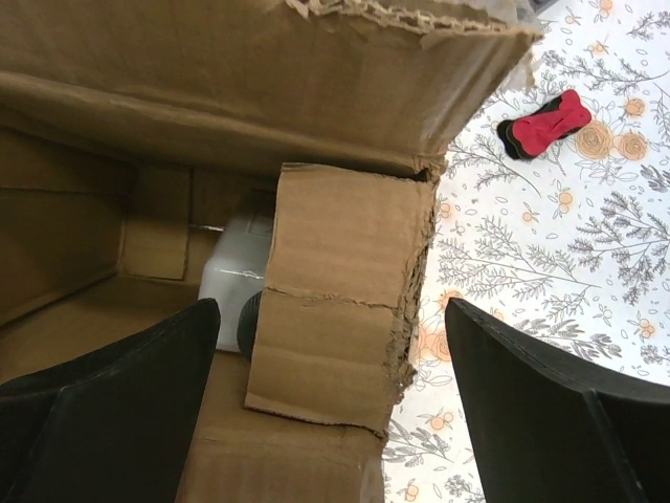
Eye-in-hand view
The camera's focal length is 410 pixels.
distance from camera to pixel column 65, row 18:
9.4 centimeters
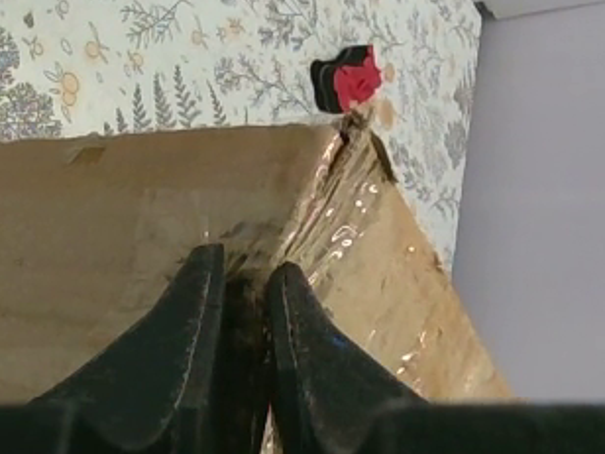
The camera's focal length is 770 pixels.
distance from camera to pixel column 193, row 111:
45.5 centimeters
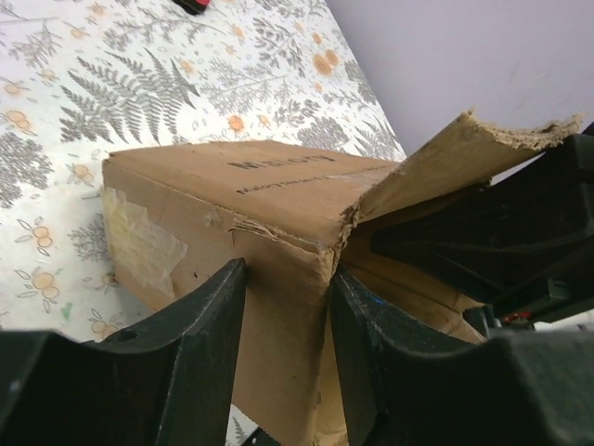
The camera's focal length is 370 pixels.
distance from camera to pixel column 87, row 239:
28.6 centimeters
